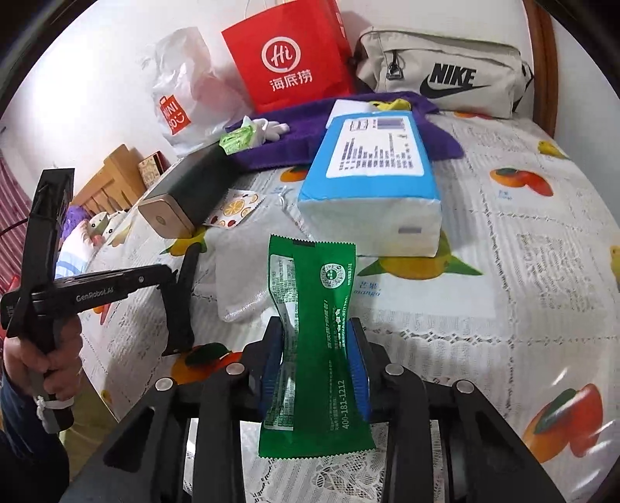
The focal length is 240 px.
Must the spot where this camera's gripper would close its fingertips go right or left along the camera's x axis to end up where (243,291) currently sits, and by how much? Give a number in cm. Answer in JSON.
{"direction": "left", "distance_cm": 5.8}

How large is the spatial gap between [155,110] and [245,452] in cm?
71.8

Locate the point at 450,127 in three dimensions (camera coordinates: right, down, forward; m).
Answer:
(0.212, -0.213, 0.284)

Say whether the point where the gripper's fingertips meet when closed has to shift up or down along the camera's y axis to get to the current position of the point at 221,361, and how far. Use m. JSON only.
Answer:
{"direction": "down", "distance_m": 0.033}

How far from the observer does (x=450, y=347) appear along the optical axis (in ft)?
0.38

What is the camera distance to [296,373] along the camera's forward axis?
0.10 metres

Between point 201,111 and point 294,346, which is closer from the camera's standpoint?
point 294,346

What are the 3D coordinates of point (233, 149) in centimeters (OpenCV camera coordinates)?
(-12.6, -17.5, 32.1)

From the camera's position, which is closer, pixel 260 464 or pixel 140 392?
pixel 260 464

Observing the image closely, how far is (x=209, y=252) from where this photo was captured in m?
0.23

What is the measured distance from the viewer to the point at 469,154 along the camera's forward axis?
22.8 cm

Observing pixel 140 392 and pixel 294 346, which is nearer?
pixel 294 346

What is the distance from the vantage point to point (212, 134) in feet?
1.52

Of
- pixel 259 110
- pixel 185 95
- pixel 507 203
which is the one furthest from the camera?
pixel 259 110

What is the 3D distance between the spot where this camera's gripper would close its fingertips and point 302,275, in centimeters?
3.1

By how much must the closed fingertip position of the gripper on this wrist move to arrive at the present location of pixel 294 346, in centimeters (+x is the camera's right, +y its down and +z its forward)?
(-1.1, 0.4, -1.8)

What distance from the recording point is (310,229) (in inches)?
6.43

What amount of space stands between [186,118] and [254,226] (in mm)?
421

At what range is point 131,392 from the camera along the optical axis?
14.0 cm

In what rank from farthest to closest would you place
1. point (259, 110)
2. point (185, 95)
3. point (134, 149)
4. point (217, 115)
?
point (134, 149), point (259, 110), point (217, 115), point (185, 95)

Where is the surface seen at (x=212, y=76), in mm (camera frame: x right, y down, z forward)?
(-243, -446, 396)

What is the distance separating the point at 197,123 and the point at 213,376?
1.849ft

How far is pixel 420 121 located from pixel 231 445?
1.042 ft

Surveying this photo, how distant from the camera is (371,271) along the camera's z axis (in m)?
0.16

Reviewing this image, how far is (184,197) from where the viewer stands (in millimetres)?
236

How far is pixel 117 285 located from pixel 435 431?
0.713 ft

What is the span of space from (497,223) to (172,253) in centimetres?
34.0
